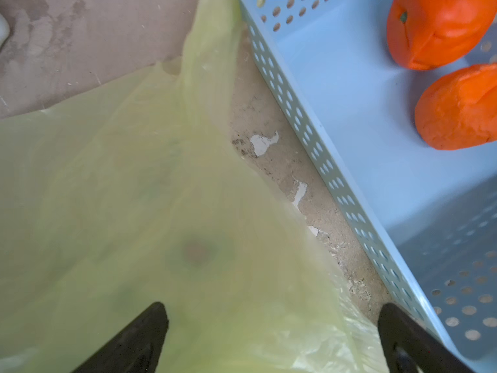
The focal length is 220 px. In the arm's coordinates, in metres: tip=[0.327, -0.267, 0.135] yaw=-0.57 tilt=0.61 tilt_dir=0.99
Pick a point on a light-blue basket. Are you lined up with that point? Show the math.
Light-blue basket: pixel (455, 218)
Spot straight below the gripper: (272, 267)
Error right in the picture ≈ 0.183 m
Error up in the picture ≈ 0.045 m
Picture right, in the arm's axes = (cos(yaw), sin(yaw)) = (cos(-0.57), sin(-0.57)) = (0.842, -0.540)
Picture up, in the arm's axes = (-sin(yaw), cos(yaw)) = (0.540, 0.842)
Move = error right · picture right + error up · picture up = 0.183 · (0.842, -0.540) + 0.045 · (0.540, 0.842) = (0.178, -0.061) m
Target = tip + move = (0.327, -0.267) + (0.178, -0.061) = (0.505, -0.328) m
Length of the move = √(0.178² + (-0.061)²) = 0.188 m
Lined up (within 0.02 m)? 0.188 ≥ 0.02, so no
